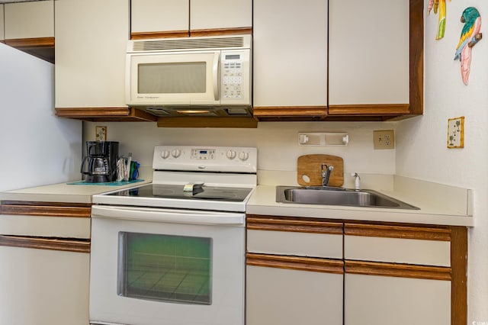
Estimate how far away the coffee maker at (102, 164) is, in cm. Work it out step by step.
Opposite edges: (99, 141), (99, 182)
Real size: about 28.3 cm
Apparent size = 182 - 141 = 41 px
Focal length: about 240 px
Depth = focal length * real size / apparent size = 240 * 28.3 / 41 = 165.7 cm
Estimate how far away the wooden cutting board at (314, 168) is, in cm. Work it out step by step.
Opposite edges: (296, 170), (344, 170)
Real size: about 31.9 cm
Apparent size = 344 - 296 = 48 px
Depth = focal length * real size / apparent size = 240 * 31.9 / 48 = 159.5 cm
